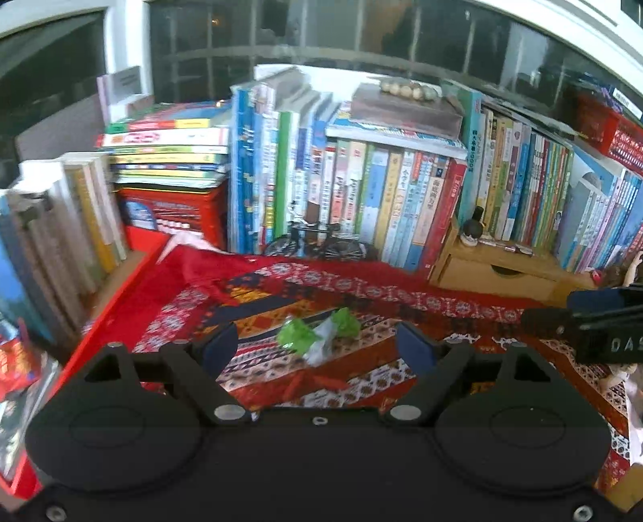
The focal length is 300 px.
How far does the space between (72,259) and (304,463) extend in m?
0.506

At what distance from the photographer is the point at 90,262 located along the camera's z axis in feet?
1.333

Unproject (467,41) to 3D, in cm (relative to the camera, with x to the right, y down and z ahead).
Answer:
(30.8, -44.1, 45.2)

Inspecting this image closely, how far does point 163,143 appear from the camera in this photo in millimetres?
405

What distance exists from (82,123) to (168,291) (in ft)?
1.500

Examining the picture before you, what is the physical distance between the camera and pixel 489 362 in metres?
0.079

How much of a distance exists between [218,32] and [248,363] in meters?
0.709

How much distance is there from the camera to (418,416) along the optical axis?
0.057 m

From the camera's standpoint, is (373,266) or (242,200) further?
(373,266)

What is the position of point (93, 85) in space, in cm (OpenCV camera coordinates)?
(-51.7, -38.1, 45.4)

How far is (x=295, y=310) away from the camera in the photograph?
0.442 m

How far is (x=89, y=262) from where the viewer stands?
0.405 meters

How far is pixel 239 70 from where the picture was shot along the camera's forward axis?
603mm

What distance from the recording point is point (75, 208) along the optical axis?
0.352 meters

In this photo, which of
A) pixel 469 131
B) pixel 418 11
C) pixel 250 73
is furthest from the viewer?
pixel 250 73

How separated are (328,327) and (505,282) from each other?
326 millimetres

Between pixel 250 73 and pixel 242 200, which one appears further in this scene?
pixel 250 73
